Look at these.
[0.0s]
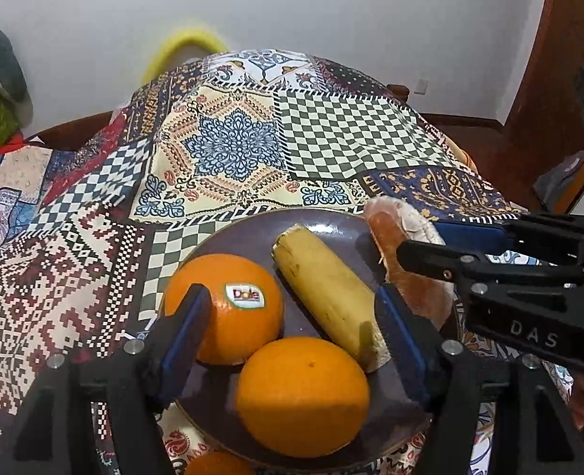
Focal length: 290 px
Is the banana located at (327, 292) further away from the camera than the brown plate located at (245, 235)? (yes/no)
no

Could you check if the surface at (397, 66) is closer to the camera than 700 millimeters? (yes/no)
no

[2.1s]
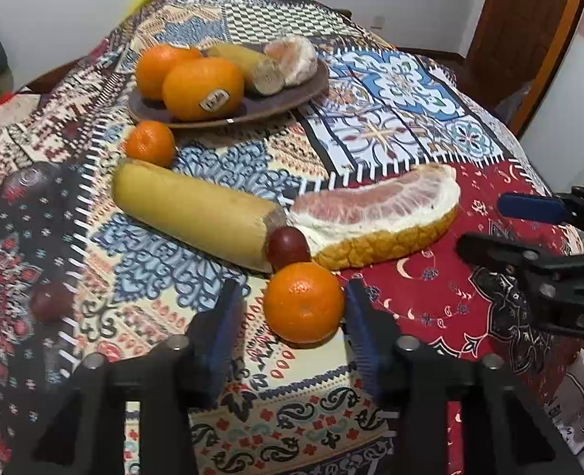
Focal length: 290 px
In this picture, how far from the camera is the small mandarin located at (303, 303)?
109 millimeters

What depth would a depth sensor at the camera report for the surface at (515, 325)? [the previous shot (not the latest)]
76 millimeters

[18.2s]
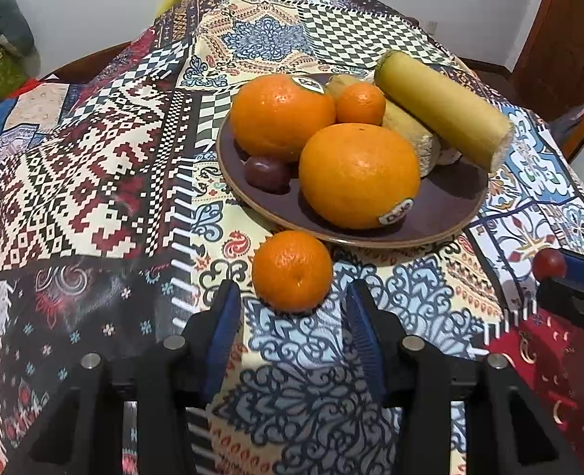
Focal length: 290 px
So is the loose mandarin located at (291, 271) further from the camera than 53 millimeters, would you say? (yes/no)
yes

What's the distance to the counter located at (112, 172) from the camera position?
159 millimeters

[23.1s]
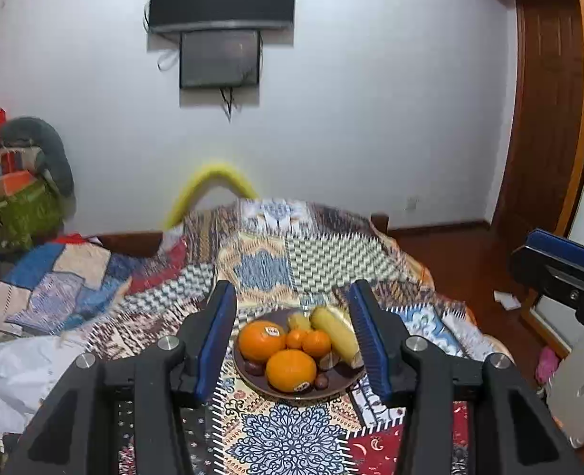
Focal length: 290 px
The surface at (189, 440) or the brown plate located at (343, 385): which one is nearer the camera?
the surface at (189, 440)

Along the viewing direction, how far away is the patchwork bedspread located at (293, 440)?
285 millimeters

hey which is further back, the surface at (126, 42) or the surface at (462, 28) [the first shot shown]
the surface at (462, 28)

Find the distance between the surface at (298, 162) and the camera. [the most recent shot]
1582 millimeters

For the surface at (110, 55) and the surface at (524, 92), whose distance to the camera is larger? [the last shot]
the surface at (524, 92)

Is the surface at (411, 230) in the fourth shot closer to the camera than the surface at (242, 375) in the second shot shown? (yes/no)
no

